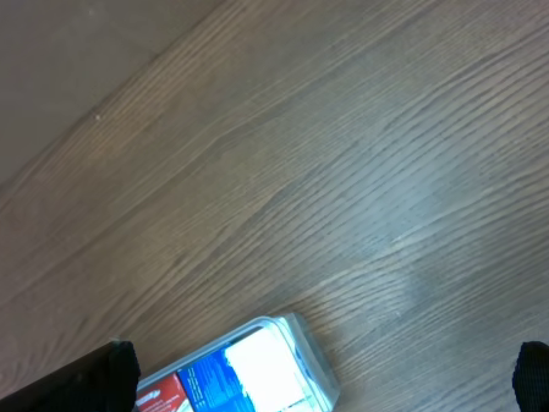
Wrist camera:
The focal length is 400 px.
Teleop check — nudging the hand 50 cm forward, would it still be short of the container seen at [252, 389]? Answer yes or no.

No

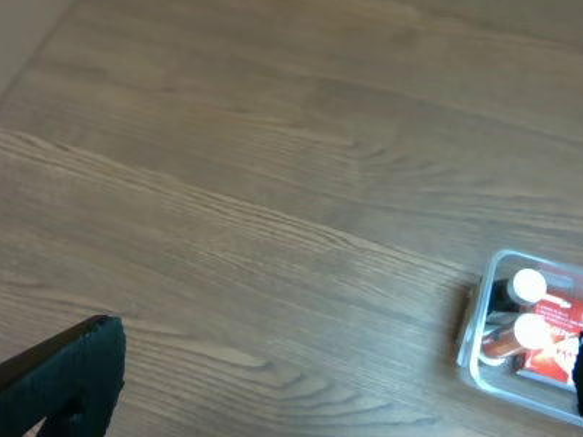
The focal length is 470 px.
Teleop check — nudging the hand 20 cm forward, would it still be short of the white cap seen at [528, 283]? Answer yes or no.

Yes

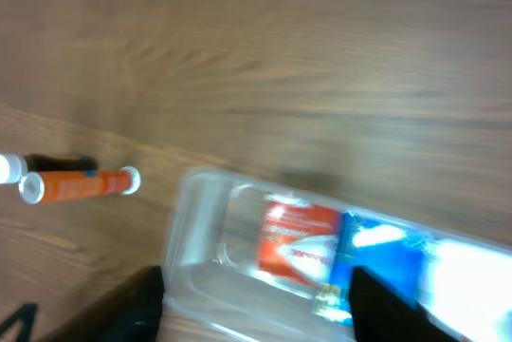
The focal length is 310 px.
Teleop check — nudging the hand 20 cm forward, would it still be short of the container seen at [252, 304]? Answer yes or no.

No

